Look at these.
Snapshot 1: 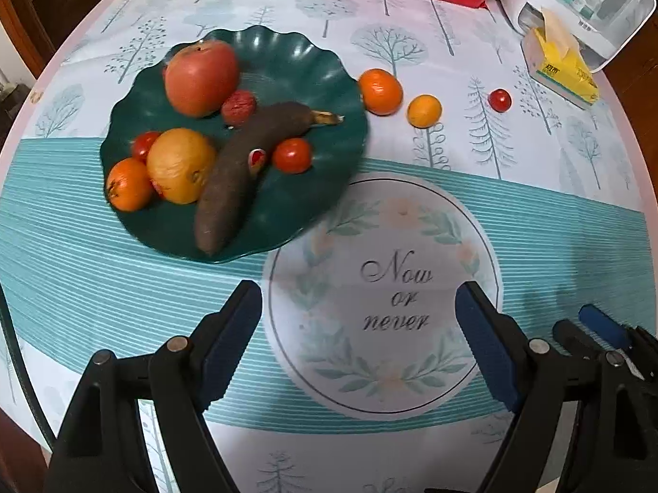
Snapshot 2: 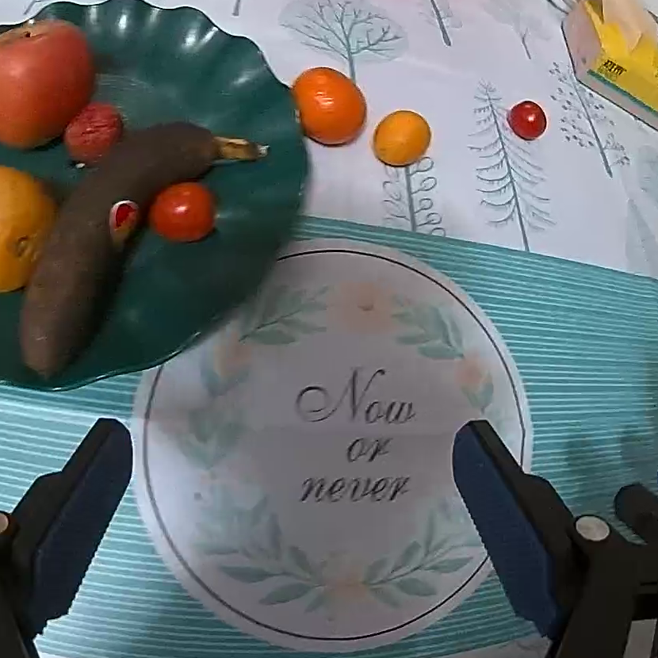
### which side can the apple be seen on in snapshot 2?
Left

